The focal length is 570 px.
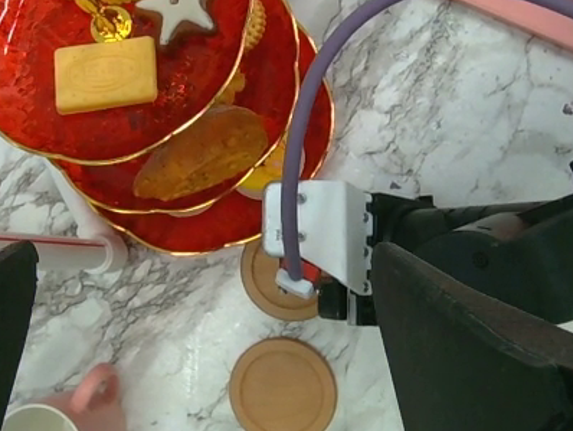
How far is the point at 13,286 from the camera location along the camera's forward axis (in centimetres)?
12.9

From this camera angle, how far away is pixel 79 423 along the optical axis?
16.08 inches

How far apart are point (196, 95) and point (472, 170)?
0.964 ft

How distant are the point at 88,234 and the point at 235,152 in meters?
0.196

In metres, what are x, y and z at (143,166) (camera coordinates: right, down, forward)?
(-0.099, -0.034, 0.383)

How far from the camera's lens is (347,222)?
30.4 cm

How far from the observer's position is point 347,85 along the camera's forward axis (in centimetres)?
50.6

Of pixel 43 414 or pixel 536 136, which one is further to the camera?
pixel 536 136

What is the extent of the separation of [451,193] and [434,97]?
0.085m

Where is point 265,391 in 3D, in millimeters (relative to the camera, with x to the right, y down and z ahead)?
(-19, 148, 487)

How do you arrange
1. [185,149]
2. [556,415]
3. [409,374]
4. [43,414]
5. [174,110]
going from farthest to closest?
[43,414] → [185,149] → [174,110] → [409,374] → [556,415]

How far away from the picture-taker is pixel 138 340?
19.95 inches

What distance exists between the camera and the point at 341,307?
0.343m

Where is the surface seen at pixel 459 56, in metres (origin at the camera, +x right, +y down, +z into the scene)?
(0.149, -0.137, 0.497)

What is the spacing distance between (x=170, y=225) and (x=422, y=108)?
242mm

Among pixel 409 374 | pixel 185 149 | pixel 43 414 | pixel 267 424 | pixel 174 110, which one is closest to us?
pixel 409 374

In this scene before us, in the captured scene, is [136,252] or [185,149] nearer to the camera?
[185,149]

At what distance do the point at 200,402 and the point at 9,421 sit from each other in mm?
158

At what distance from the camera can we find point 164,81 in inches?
11.28

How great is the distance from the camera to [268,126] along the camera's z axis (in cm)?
37.1

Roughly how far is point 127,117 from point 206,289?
24.7 centimetres

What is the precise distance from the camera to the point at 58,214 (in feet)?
1.719

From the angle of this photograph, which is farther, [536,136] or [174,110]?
[536,136]
